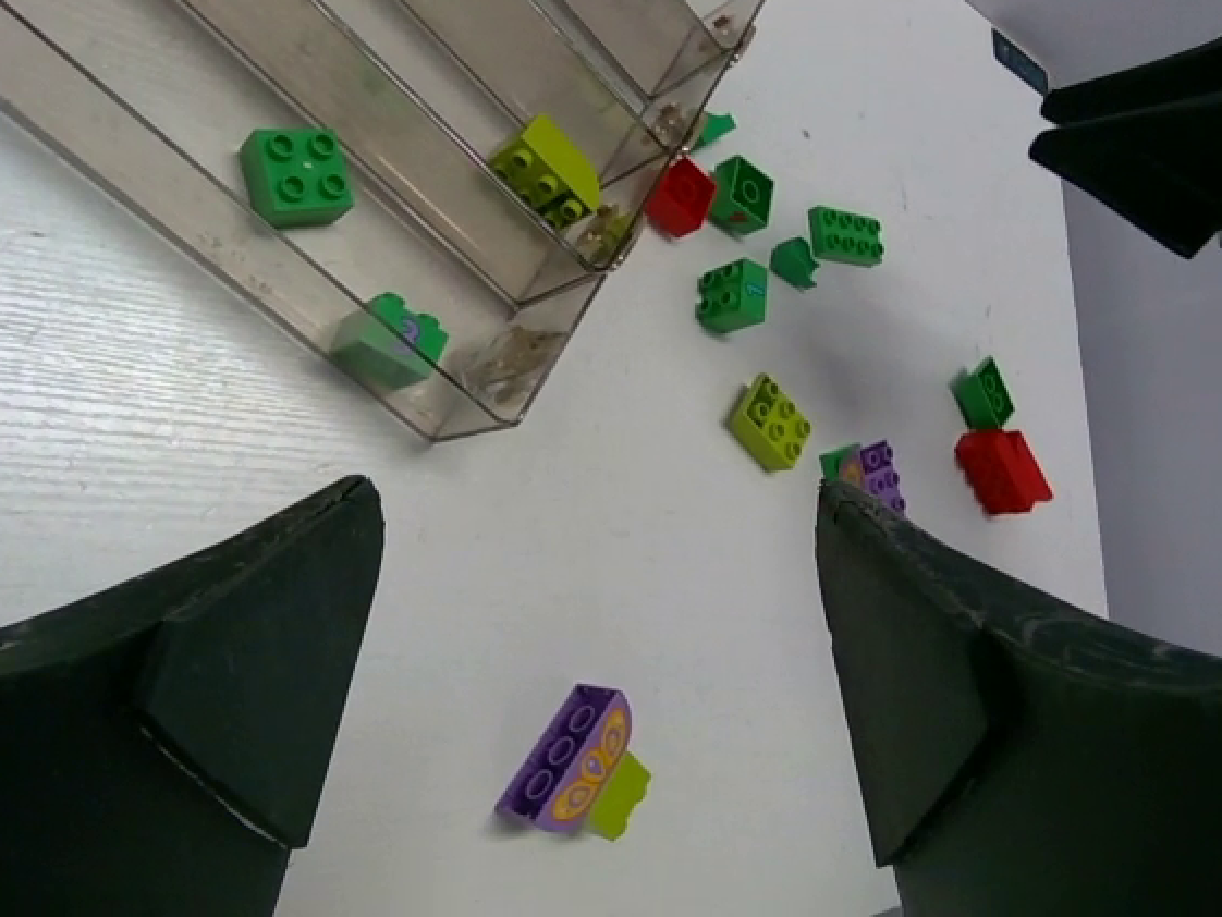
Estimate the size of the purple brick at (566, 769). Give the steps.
Actual size ≈ 6.1 cm
Endpoints: (533, 823), (616, 690)
Apparent size = √((616 − 533)² + (823 − 690)²) = 157 px
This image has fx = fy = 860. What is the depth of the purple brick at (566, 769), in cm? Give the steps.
Depth = focal length × actual size / apparent size = 860 × 6.1 / 157 = 33.4 cm
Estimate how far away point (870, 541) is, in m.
0.116
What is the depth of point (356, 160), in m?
0.356
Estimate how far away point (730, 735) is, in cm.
44.2
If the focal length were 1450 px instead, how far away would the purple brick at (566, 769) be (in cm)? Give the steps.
Depth = focal length × actual size / apparent size = 1450 × 6.1 / 157 = 56.3 cm
